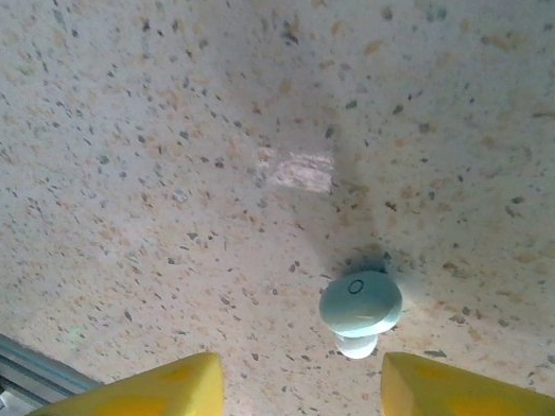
* **viewer distance to the spot at pixel column 334, row 327:** 4.1 inches
* **3D distance between the spot at pixel column 44, row 108 and the spot at pixel column 421, row 352:** 5.4 inches
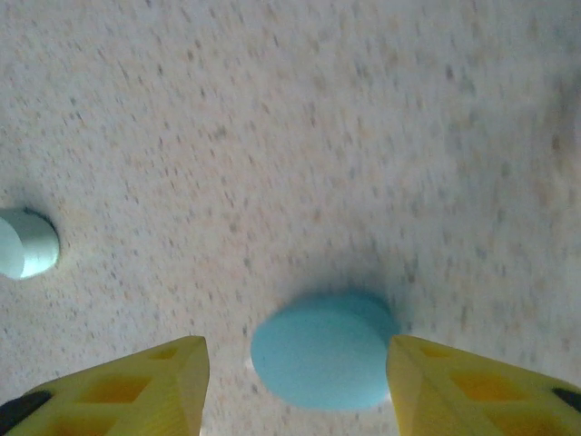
* **viewer distance to the spot at pixel column 238, row 32:** 5.9 inches
* **3D distance between the spot at pixel column 238, row 32 and the spot at pixel column 282, row 129:** 1.8 inches
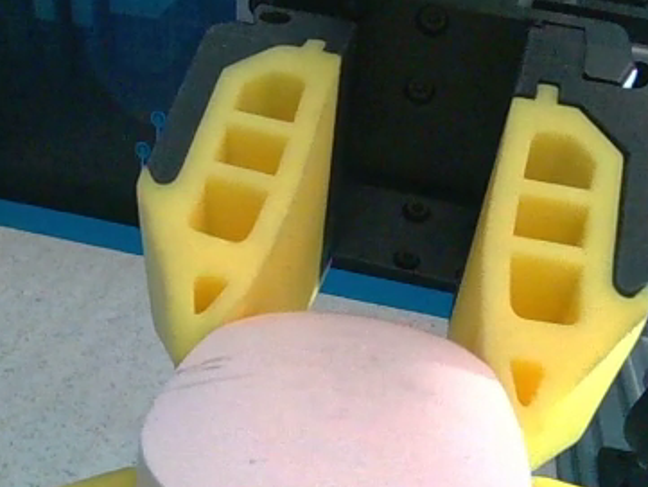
* **viewer distance to the spot at pixel column 474, row 184:** 6.2 inches
* **3D distance between the spot at pixel column 474, row 184 and the spot at pixel column 537, row 220:** 1.9 inches
